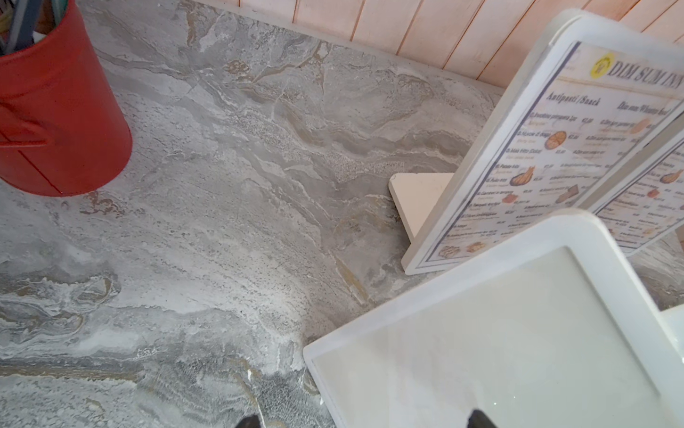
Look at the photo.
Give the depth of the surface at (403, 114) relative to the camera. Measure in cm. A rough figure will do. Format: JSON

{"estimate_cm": 40}

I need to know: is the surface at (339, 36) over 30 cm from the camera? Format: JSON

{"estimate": true}

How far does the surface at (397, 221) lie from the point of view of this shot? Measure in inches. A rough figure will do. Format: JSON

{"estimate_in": 13}

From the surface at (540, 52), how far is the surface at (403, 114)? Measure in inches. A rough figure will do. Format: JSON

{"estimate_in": 9}

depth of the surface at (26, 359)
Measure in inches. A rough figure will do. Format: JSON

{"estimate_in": 8}

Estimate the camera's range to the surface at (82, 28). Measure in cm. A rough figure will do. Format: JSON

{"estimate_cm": 20}

